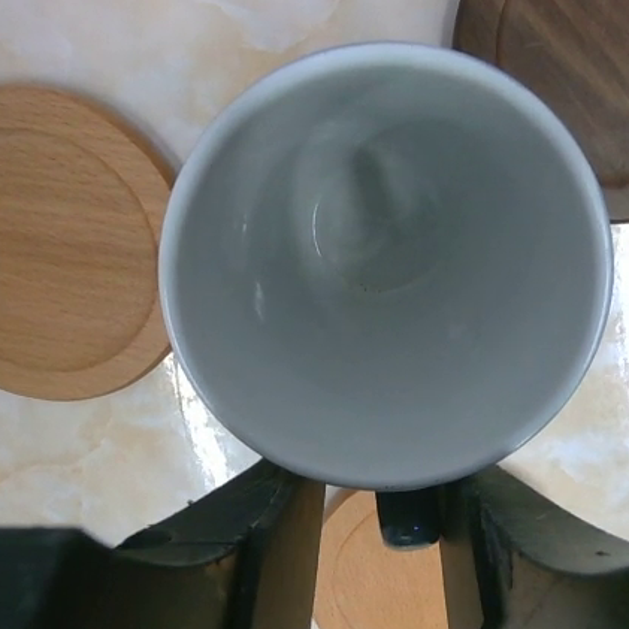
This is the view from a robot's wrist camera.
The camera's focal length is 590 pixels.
the blue-grey cup width estimate = 7 cm.
closer to viewer the blue-grey cup vs the tan coaster = The blue-grey cup.
